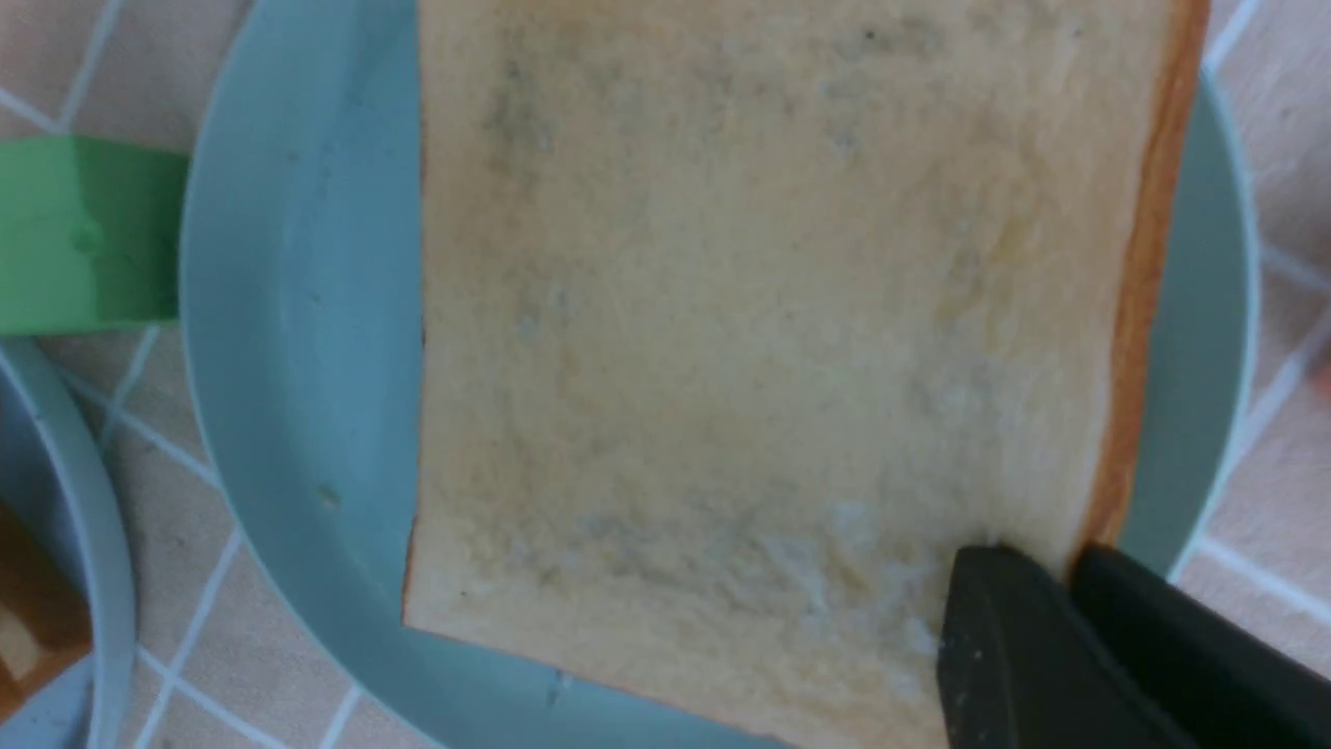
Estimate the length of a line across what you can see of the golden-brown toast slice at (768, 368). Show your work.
True size ~ 9.1 cm
Edge pixels: (427, 361), (1110, 377)
Size in the image = sqrt((1110 - 427)**2 + (377 - 361)**2) = 683 px
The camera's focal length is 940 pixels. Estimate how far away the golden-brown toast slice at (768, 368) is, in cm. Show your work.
Distance = focal length * true size / size in the image = 940 * 9.1 / 683 = 12.5 cm
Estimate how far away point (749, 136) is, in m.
0.113
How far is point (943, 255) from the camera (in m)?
0.105
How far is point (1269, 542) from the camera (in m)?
0.173
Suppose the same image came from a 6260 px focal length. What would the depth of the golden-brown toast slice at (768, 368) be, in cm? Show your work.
Distance = focal length * true size / size in the image = 6260 * 9.1 / 683 = 83.4 cm
